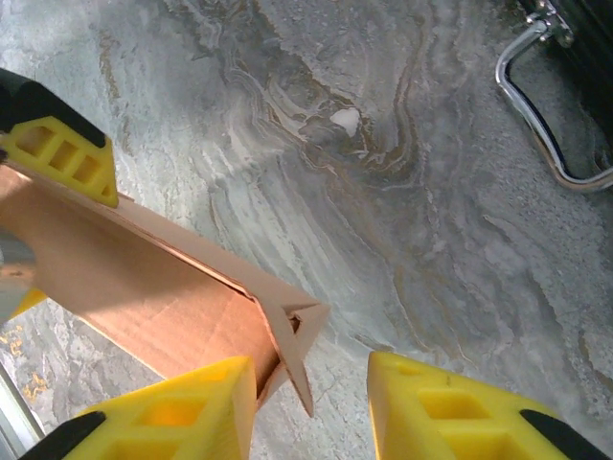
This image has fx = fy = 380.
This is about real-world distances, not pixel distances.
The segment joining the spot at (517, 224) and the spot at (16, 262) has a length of 250 millimeters.
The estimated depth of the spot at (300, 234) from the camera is 245 millimeters.
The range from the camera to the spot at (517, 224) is 223 millimeters.
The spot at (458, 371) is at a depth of 211 millimeters.
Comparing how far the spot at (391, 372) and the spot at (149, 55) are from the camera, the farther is the spot at (149, 55).
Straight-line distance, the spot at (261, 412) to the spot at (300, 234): 112 millimeters.
